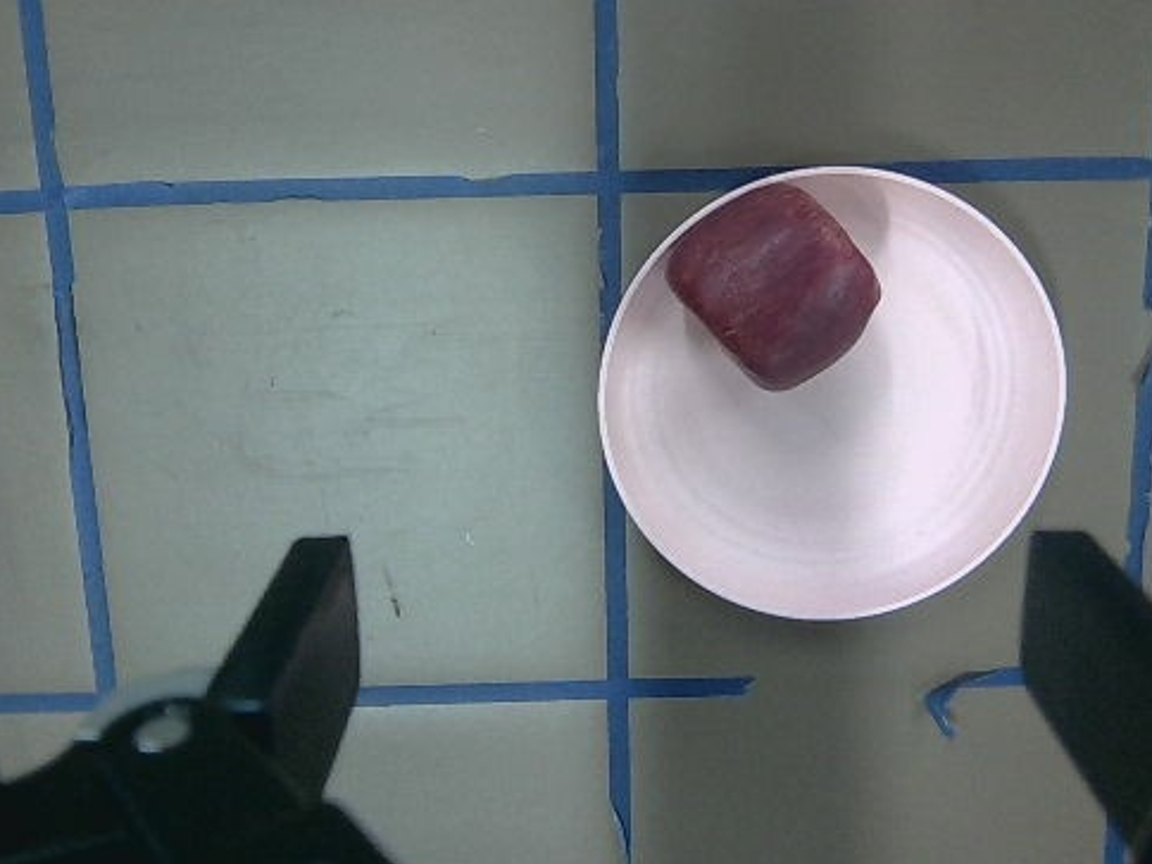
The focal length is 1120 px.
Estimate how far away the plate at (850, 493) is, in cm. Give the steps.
Real span ≈ 19.7 cm
Edges: (598, 392), (1065, 392)
Span in pixels = 1065 − 598 = 467 px
Distance = focal length × real span / span in pixels = 1120 × 19.7 / 467 = 47.2 cm
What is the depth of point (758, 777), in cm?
53.0
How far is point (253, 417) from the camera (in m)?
0.495
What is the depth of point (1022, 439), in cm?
48.1
